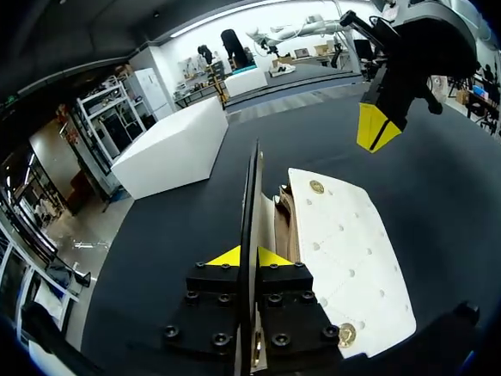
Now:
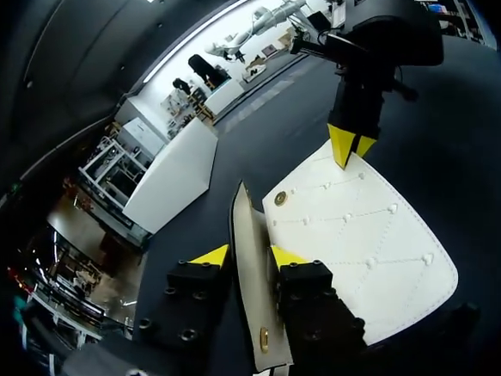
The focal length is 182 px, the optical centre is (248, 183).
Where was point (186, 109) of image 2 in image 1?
[200, 77]
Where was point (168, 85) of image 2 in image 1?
[192, 48]
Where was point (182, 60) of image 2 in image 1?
[216, 30]
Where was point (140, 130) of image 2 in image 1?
[149, 81]
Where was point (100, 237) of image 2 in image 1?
[74, 172]
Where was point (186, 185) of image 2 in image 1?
[188, 165]
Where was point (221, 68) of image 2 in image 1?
[249, 51]
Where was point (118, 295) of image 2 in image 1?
[73, 235]
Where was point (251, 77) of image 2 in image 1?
[277, 73]
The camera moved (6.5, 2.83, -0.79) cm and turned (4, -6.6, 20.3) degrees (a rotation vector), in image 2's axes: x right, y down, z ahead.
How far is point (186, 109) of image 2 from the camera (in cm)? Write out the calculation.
In image 1: (200, 77)
Lens distortion: too large to triangulate
Depth ≈ 498.6 cm
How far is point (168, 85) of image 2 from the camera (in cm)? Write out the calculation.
In image 1: (192, 48)
Lens distortion: too large to triangulate
Depth ≈ 463.5 cm
